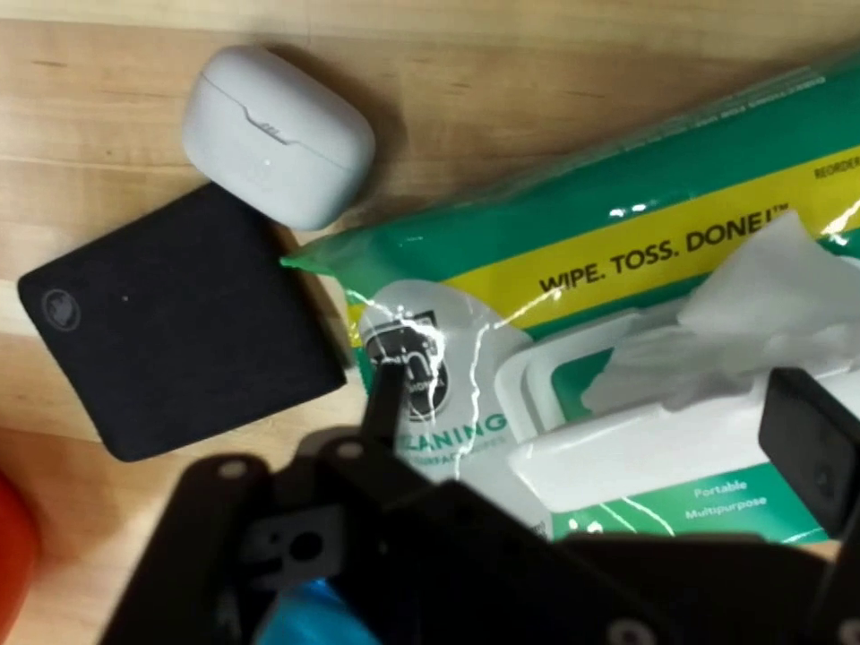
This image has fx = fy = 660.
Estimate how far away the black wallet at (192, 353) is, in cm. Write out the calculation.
Actual size: about 8.9 cm
Edges: (129, 225), (230, 428)
Size in pixels = sqrt((230 - 129)^2 + (428 - 225)^2) = 227 px
Distance = focal length * actual size / size in pixels = 660 * 8.9 / 227 = 25.9 cm
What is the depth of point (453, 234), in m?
0.194
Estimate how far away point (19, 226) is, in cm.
27.7
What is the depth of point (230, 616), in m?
0.080
